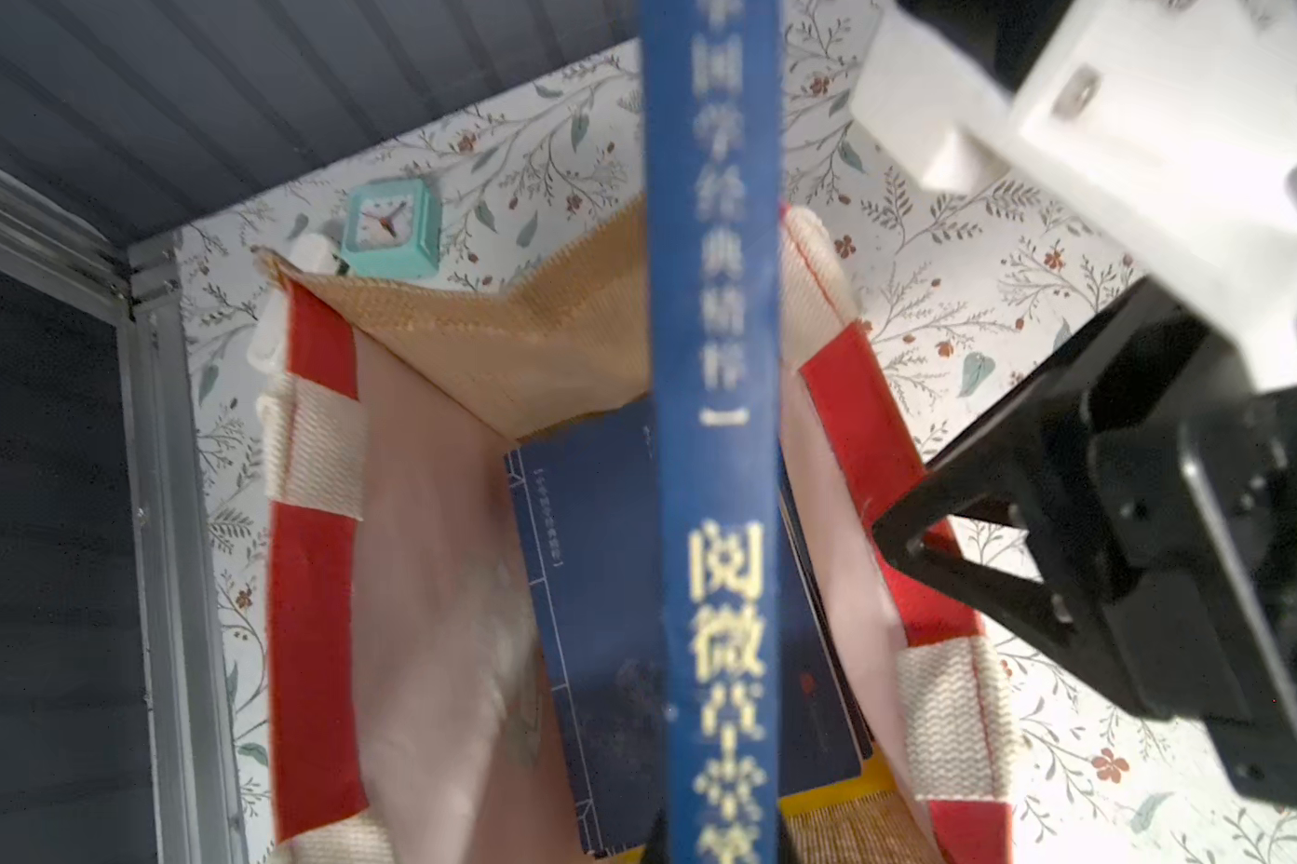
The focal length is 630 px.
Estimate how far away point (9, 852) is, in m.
0.370
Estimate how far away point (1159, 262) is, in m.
0.101
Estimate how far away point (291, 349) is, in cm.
19.6
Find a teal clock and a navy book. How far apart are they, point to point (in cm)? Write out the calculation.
Teal clock: pixel (394, 210), depth ≈ 47.0 cm
Navy book: pixel (580, 474), depth ≈ 31.2 cm
Difference in the image plane ≈ 25.5 cm
Depth difference = 47.0 - 31.2 = 15.8 cm
Straight-line distance = √(difference in the image plane² + depth difference²) = √(25.5² + 15.8²) = 30.0 cm
